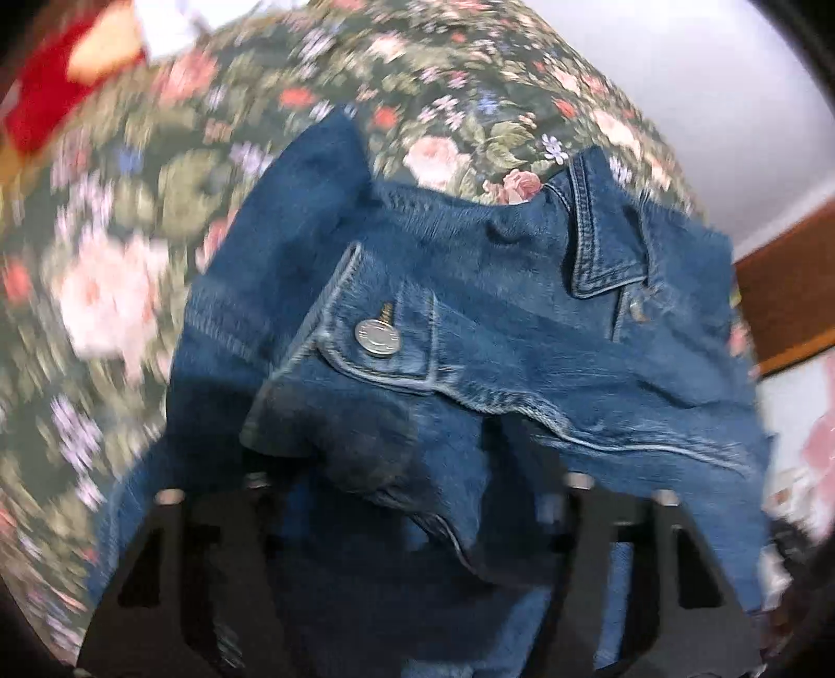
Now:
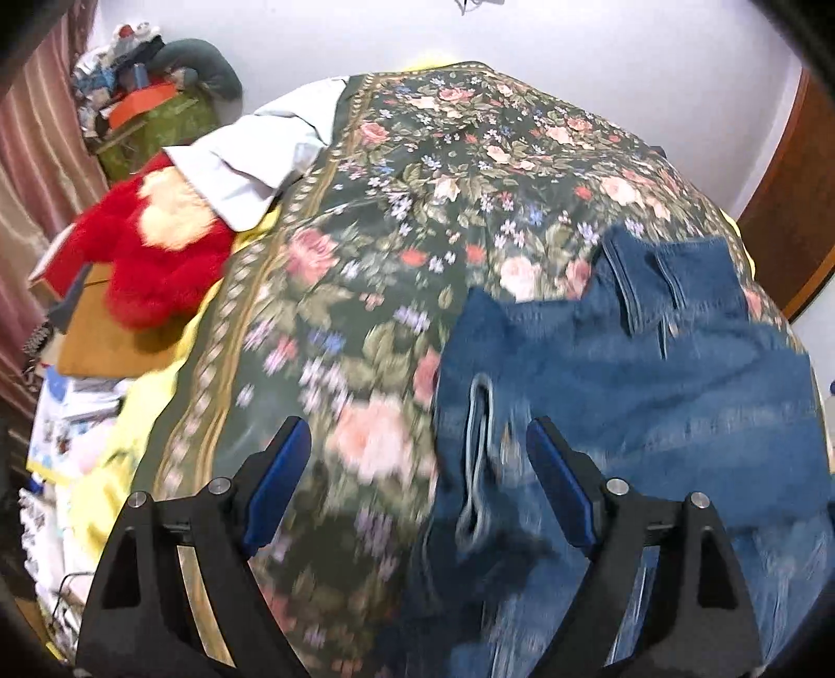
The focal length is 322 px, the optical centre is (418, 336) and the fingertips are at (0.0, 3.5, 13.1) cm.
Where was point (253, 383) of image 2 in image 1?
[26, 194]
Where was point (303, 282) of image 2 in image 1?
[158, 98]
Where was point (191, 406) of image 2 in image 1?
out of view
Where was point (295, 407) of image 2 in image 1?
[46, 228]
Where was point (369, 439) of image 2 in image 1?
[101, 295]
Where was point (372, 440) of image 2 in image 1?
[106, 298]
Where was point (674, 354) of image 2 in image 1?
[626, 341]
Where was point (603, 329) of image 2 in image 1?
[530, 263]
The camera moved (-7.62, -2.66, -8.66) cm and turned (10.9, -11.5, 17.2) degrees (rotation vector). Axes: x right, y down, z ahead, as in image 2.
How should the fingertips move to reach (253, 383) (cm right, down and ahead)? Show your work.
Match in image 1: (26, 194)
Lens distortion: too large to triangulate
Depth by eye ≈ 17.5 cm
Right of the camera ≈ -9.9 cm
Down from the camera ≈ 2.8 cm
Offset = (right, down, depth) - fingertips = (-9.9, 2.8, 17.5) - (0.0, 3.5, 13.1) = (-9.9, -0.7, 4.4) cm
Between the fingers? no
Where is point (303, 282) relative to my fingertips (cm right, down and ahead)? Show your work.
Match in image 1: (158, 98)
Lens distortion: too large to triangulate
Depth by eye ≈ 24.2 cm
Right of the camera ≈ -9.1 cm
Down from the camera ≈ -4.2 cm
Offset = (right, down, depth) - fingertips = (-9.1, -4.2, 24.2) - (0.0, 3.5, 13.1) = (-9.1, -7.7, 11.1) cm
Between the fingers? no
